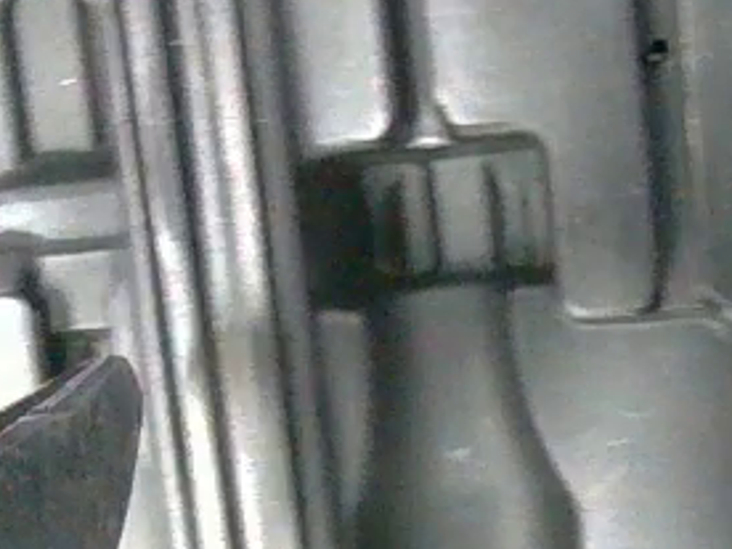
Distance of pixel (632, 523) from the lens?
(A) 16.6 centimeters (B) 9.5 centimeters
A
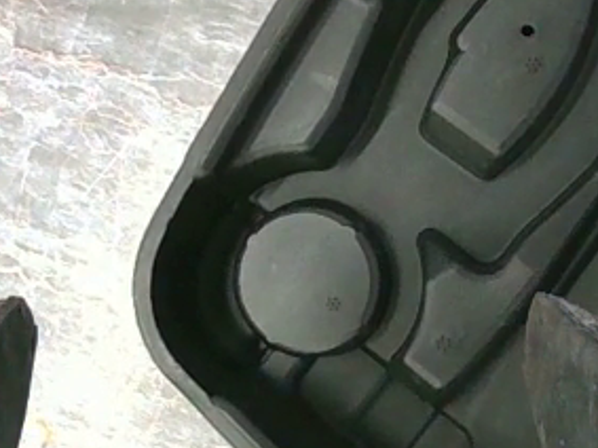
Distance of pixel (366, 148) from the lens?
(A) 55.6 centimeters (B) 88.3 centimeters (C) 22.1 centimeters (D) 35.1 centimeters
C
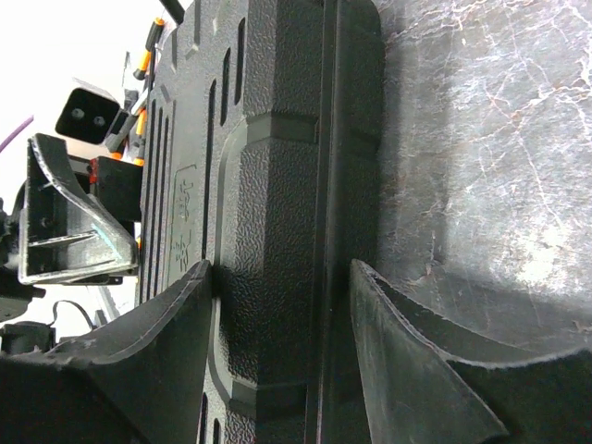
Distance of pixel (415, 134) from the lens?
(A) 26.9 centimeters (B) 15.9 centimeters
B
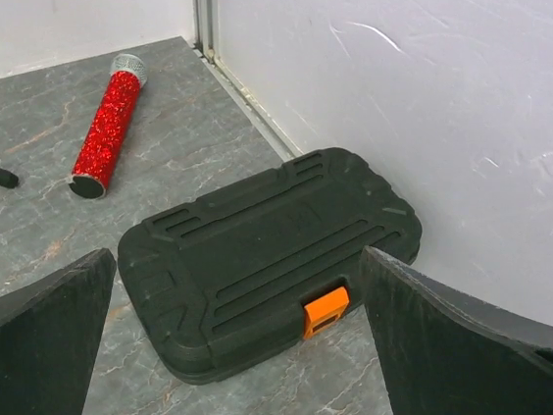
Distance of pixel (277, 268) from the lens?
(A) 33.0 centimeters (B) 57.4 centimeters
A
